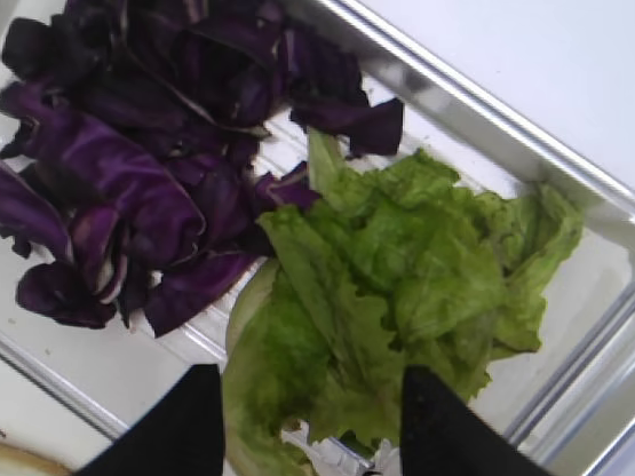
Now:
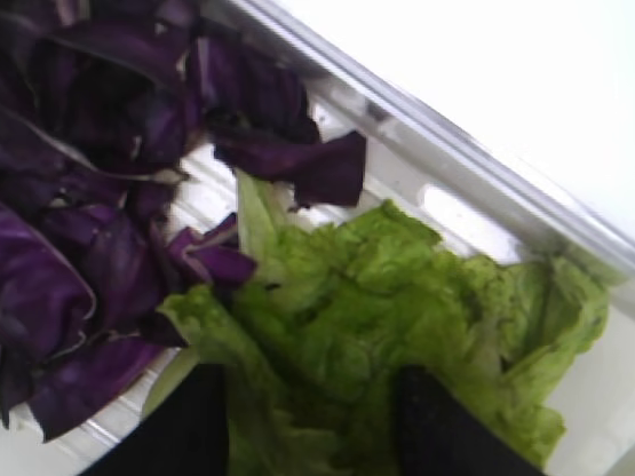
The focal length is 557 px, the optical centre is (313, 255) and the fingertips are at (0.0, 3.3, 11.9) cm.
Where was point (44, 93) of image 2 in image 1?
[180, 68]
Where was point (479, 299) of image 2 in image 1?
[488, 223]
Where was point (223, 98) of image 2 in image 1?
[303, 73]
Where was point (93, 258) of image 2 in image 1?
[202, 192]
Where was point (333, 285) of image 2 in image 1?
[379, 208]
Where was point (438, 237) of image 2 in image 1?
[457, 176]
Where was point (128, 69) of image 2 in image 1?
[239, 51]
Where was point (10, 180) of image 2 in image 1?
[142, 135]
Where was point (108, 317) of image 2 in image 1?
[212, 236]
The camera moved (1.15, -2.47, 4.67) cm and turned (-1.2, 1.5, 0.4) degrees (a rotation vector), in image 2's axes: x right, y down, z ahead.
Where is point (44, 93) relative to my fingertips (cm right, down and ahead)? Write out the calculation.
Match in image 1: (180, 68)
Lens distortion: small
With the camera's turn undone = (180, 68) rotated by (1.2, -1.5, -0.4) degrees = (162, 55)
Parallax in x = 162 − 44 = 118 px
Pixels from centre = 162 − 313 = -151 px
Depth = (focal length × move right − pixels from centre × move ahead) / parallax = (557 × 1.15 − (-151) × 4.67) / 118 = (640.55 − (-705.17)) / 118 = 1345.72 / 118 = 11.4 cm
Right of the camera = (x − centre x) × depth / focal length = (44 − 313) × 11.4 / 557 = -5.5 cm
Down from the camera = (y − centre y) × depth / focal length = (93 − 255) × 11.4 / 557 = -3.3 cm
From the fingertips = (right, down, depth) − fingertips = (-5.5, -3.3, 11.4) − (0.0, 3.3, 11.9) = (-5.5, -6.6, -0.5) cm
Between the fingers? no
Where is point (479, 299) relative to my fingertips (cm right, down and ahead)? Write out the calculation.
Match in image 1: (488, 223)
Lens distortion: small
With the camera's turn undone = (488, 223) rotated by (1.2, -1.5, -0.4) degrees = (472, 210)
Parallax in y = 210 − 299 = -89 px
Pixels from centre = 210 − 255 = -45 px
Depth = (focal length × move down − pixels from centre × move ahead) / parallax = (557 × (-2.47) − (-45) × 4.67) / (-89) = (-1375.79 − (-210.15)) / (-89) = -1165.64 / (-89) = 13.1 cm
Right of the camera = (x − centre x) × depth / focal length = (479 − 313) × 13.1 / 557 = 3.9 cm
Down from the camera = (y − centre y) × depth / focal length = (299 − 255) × 13.1 / 557 = 1.0 cm
From the fingertips = (right, down, depth) − fingertips = (3.9, 1.0, 13.1) − (0.0, 3.3, 11.9) = (3.9, -2.3, 1.2) cm
Between the fingers? no
